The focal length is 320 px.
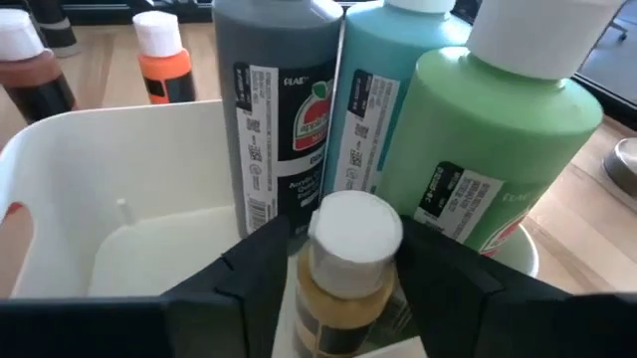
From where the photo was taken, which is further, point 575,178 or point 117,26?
point 117,26

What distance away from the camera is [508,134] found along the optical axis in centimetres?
7.4

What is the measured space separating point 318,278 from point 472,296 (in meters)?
0.05

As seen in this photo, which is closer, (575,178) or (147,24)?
(147,24)

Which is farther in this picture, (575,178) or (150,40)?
(575,178)

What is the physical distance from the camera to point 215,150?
0.620 ft

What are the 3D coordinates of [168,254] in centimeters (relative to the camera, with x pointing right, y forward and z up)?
(-8.8, 19.2, -4.6)

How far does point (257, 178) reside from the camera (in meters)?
0.15

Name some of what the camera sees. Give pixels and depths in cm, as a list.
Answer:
- white-capped ochre bottle (353, 261): 8.6 cm

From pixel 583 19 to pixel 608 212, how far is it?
26.9cm

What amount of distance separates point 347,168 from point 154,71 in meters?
0.16

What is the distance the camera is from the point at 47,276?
0.14 metres

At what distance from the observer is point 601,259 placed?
22.2cm

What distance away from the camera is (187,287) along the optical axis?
2.38 inches

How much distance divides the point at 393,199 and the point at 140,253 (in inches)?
6.21

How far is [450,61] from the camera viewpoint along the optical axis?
0.285 feet

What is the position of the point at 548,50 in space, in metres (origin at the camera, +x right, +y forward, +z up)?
(0.050, 0.070, 0.027)

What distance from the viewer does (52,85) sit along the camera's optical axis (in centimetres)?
21.4
